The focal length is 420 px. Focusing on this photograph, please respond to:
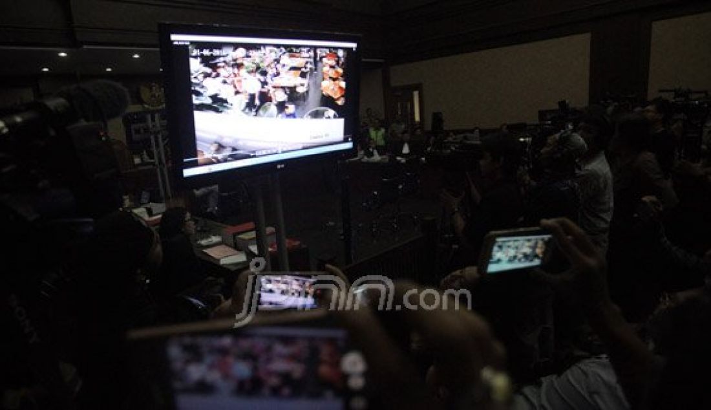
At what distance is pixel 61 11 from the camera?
5.39m

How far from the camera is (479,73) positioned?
31.0 feet

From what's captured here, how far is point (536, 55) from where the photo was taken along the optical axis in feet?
28.0

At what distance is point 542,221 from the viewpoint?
3.12 ft

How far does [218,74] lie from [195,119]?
149 millimetres

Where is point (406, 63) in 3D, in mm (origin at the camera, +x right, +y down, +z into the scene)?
(1317, -3637, 10680)

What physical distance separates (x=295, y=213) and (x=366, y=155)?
6.55 feet

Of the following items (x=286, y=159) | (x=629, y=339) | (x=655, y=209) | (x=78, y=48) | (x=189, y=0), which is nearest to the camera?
(x=629, y=339)

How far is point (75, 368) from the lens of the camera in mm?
1161

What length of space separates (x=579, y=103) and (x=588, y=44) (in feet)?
3.56

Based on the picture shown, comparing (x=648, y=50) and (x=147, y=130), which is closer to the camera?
(x=147, y=130)

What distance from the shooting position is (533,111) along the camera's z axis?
28.9 feet

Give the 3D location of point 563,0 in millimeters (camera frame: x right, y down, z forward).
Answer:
(3928, -3855, 7875)

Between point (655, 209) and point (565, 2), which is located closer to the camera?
point (655, 209)

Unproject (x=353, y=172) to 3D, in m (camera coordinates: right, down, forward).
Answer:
(-0.05, -0.68, 8.81)

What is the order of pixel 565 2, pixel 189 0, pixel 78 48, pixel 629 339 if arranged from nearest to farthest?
pixel 629 339 → pixel 78 48 → pixel 189 0 → pixel 565 2

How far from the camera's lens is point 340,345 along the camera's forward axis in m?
0.46

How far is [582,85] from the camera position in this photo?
805 cm

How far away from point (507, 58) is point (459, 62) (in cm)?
115

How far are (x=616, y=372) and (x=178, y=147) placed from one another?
118 centimetres

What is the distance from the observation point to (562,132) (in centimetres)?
257

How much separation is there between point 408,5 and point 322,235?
6622 mm

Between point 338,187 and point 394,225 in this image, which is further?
point 338,187
